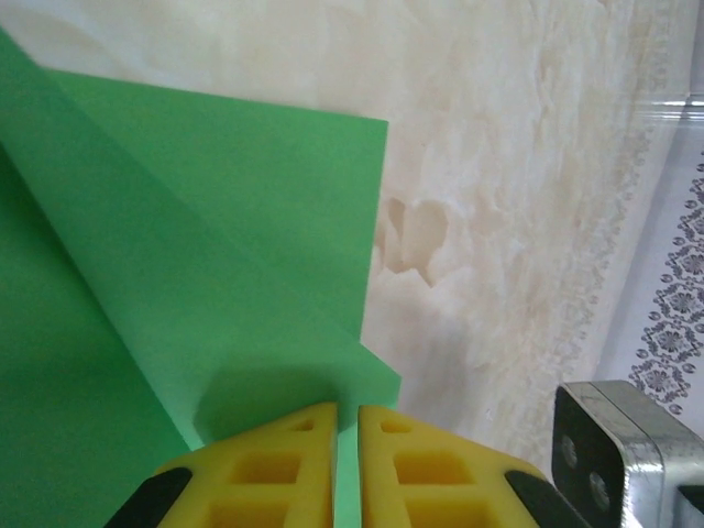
Input: camera to the point at column 702, row 190 distance pls
Output: 64.7 cm
Input: Relative to the camera, is the point at column 626, row 78 nearer than the point at column 248, row 174? (Y/N)
Output: N
Input: How far from the camera would you say the point at column 464, row 362 is?
Output: 20.2 cm
Input: What's the depth of the point at column 98, row 330 in this frame?
Output: 7.0 cm
Input: The point at column 342, row 241 vs the point at column 198, row 196: is the first one nearer the camera? (Y/N)
Output: N
Input: The point at column 464, row 362 to the point at column 626, row 78, how far?
Output: 25.7 cm
